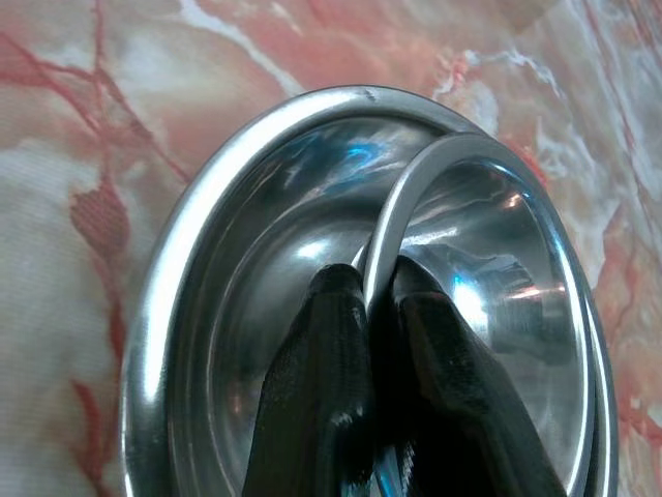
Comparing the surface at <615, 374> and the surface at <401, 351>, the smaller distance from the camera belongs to the surface at <401, 351>.
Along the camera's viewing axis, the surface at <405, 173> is 0.10m out.
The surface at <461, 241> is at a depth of 0.16m.
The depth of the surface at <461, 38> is 0.26m.
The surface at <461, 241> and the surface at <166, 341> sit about 0.11m from each other.
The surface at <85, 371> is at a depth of 0.11m.
